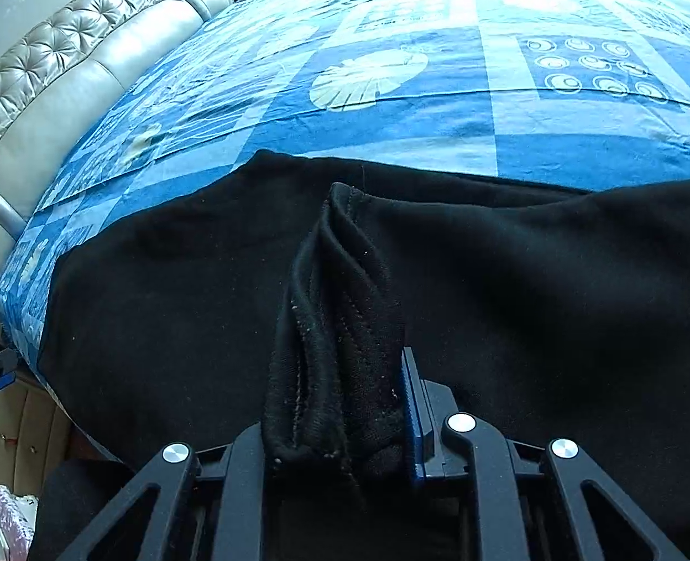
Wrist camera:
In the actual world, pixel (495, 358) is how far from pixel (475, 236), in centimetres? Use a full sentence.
A straight line from pixel (495, 358) to pixel (475, 236) would be 5.1 cm long.
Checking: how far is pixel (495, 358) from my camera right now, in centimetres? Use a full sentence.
Pixel (495, 358) lies at roughly 11.7 cm from the camera.
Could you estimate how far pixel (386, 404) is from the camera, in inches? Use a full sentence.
Looking through the camera, pixel (386, 404) is about 3.6 in away.
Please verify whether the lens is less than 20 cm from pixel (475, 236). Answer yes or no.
yes
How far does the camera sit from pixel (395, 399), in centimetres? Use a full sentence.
Seen from the camera, pixel (395, 399) lies at a depth of 9.2 cm.
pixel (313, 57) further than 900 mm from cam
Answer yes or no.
no
